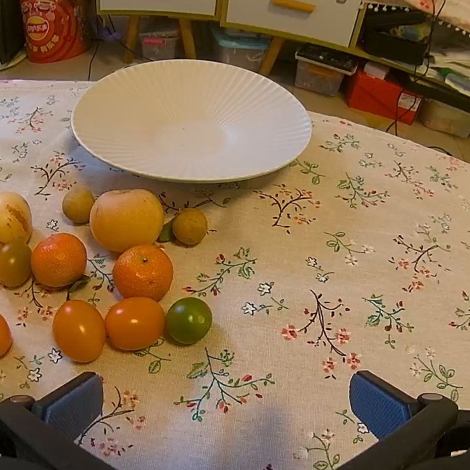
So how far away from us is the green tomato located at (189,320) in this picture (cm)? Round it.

The depth is 22cm.

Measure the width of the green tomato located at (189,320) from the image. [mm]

I'd estimate 28mm.

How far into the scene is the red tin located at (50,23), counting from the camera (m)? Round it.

Looks like 0.97m.

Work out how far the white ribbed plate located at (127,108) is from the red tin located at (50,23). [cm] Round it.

109cm

